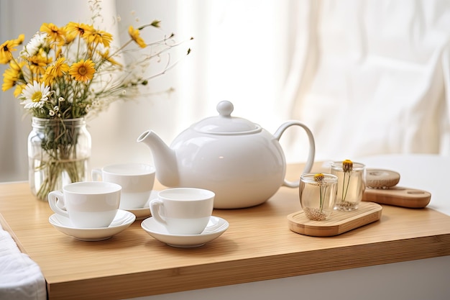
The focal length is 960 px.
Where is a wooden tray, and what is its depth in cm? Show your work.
Location: (335, 221)
Edges: (289, 228), (380, 214)
Apparent size = √((380 − 289)² + (228 − 214)²) = 92 px
Actual size ≈ 13.1 cm
Depth = focal length × actual size ÷ apparent size = 960 × 13.1 ÷ 92 = 136.7 cm
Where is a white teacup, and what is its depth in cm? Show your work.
Location: (87, 203)
Edges: (48, 202), (118, 203)
Apparent size = √((118 − 48)² + (203 − 202)²) = 70 px
Actual size ≈ 9.4 cm
Depth = focal length × actual size ÷ apparent size = 960 × 9.4 ÷ 70 = 128.9 cm
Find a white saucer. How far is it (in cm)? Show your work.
Location: (93, 232)
Edges: (54, 227), (134, 221)
Apparent size = √((134 − 54)² + (227 − 221)²) = 80 px
Actual size ≈ 10.7 cm
Depth = focal length × actual size ÷ apparent size = 960 × 10.7 ÷ 80 = 128.4 cm
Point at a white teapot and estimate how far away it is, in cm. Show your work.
Location: (226, 158)
Edges: (137, 141), (311, 164)
Apparent size = √((311 − 137)² + (164 − 141)²) = 176 px
Actual size ≈ 26.6 cm
Depth = focal length × actual size ÷ apparent size = 960 × 26.6 ÷ 176 = 145.1 cm
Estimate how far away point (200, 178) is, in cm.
143.4
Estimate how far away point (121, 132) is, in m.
1.972
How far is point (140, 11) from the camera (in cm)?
194.9
